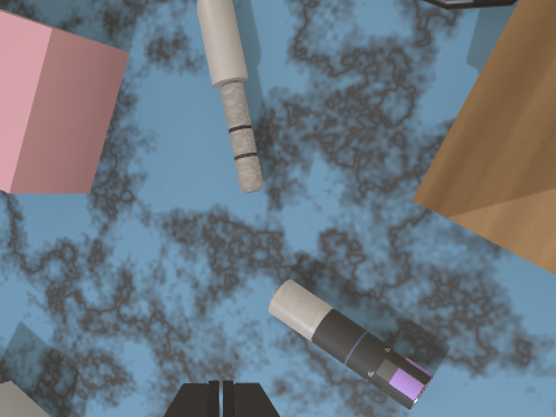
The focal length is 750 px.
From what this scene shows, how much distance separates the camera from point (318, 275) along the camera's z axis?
20.1cm

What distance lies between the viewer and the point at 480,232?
0.509ft

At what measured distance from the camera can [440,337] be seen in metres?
0.189

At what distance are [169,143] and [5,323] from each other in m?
0.084

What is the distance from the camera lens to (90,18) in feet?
0.741

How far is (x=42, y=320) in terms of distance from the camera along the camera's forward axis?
235mm

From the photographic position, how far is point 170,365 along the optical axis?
0.218 metres

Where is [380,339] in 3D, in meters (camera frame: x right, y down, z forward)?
(0.026, 0.033, 0.190)

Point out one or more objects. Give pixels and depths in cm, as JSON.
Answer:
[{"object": "battery", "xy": [350, 343], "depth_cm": 18.7}, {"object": "plug", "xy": [228, 75], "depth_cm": 19.9}]

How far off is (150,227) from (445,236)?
3.33 inches

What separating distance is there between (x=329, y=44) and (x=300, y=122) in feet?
0.070

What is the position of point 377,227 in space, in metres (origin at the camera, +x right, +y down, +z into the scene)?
(0.026, 0.005, 0.195)

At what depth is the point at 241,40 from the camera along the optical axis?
0.681ft

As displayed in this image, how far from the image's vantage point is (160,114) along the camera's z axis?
8.57 inches
